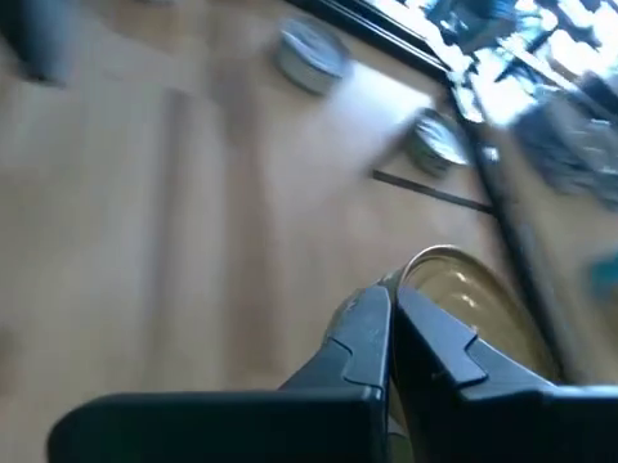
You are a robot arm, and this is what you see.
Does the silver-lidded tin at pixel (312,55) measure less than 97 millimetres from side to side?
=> yes
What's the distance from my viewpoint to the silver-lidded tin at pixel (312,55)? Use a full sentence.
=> The camera is separated from the silver-lidded tin at pixel (312,55) by 43.1 centimetres.
